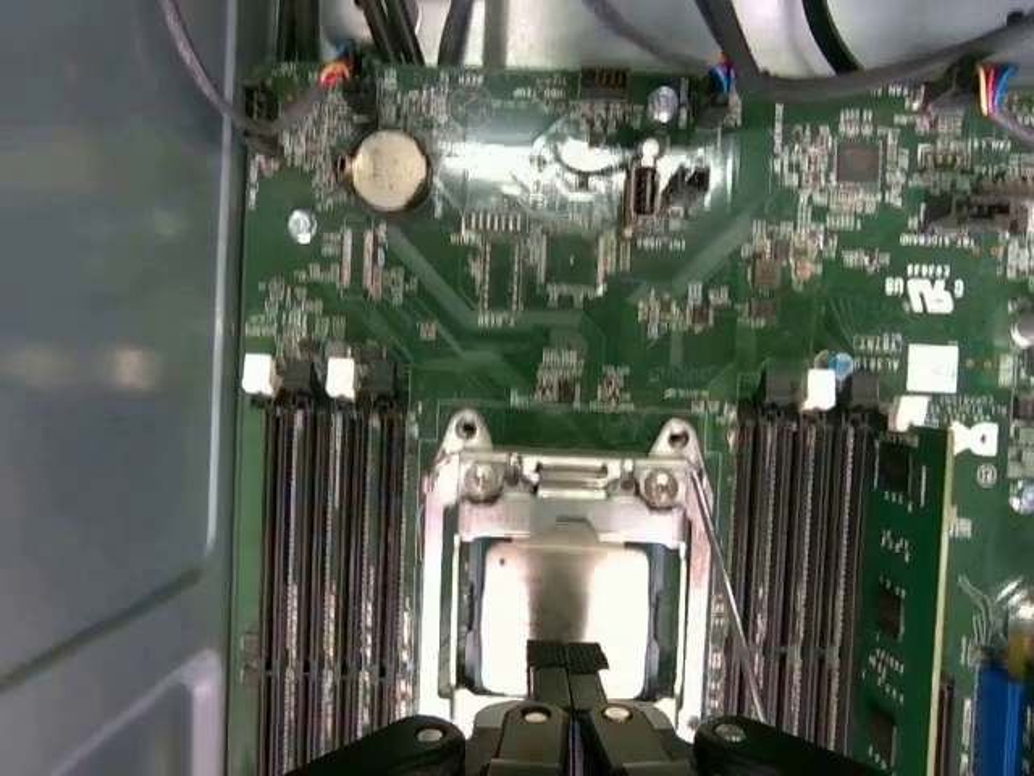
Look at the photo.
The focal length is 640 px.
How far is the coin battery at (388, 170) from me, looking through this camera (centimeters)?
16.4cm
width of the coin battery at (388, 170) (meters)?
0.021m
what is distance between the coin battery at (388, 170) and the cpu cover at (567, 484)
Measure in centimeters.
9.3cm
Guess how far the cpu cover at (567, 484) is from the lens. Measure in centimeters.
16.4cm
